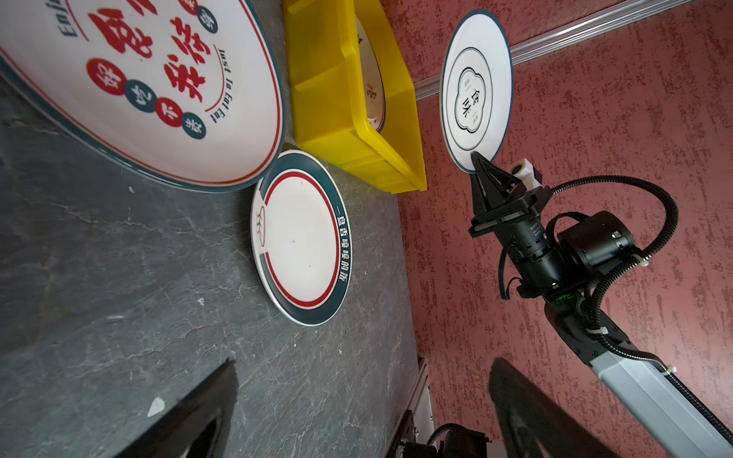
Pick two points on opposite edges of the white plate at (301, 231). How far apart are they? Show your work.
Actual size: about 17.5 cm
Edge pixels: (292, 150), (310, 325)
Size in pixels = sqrt((310 - 292)^2 + (325 - 150)^2) = 176 px
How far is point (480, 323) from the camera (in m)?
0.699
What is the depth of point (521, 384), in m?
0.079
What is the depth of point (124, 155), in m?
0.137
